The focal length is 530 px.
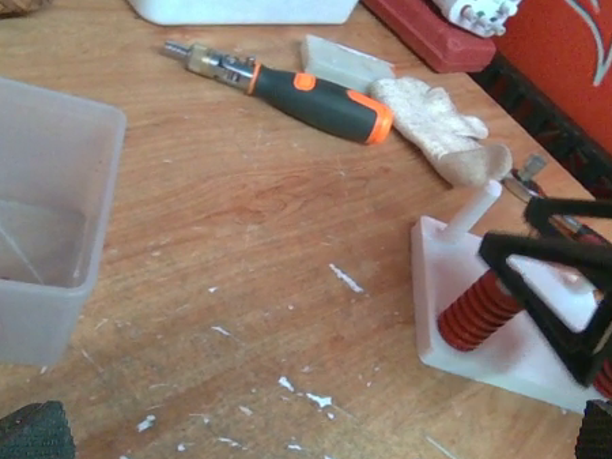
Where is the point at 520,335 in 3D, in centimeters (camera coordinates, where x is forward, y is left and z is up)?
(35.1, -14.4, -7.1)

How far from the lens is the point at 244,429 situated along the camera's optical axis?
0.252 m

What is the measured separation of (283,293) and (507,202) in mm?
276

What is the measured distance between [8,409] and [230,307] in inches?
4.54

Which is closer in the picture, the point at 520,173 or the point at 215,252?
the point at 215,252

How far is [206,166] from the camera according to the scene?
36.0cm

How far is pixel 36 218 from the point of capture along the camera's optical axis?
0.922 ft

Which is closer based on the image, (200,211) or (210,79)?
(200,211)

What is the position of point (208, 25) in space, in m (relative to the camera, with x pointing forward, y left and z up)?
(0.478, 0.087, 0.182)

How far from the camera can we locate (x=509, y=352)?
1.108 ft

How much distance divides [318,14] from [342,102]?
17.8 centimetres

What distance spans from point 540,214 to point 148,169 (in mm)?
240

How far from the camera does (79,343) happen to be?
248 millimetres

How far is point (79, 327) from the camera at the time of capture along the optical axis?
25.3 centimetres

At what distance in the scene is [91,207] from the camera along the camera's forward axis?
0.284 metres

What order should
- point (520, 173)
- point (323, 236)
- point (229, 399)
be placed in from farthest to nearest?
1. point (520, 173)
2. point (323, 236)
3. point (229, 399)

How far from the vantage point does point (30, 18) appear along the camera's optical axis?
387mm

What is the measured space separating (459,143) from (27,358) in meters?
0.387

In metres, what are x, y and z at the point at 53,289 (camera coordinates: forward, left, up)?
(0.184, 0.087, -0.021)

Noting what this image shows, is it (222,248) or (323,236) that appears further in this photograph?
(323,236)

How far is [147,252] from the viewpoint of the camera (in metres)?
0.296

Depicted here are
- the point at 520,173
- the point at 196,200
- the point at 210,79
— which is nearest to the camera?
the point at 196,200

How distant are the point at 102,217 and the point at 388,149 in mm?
305
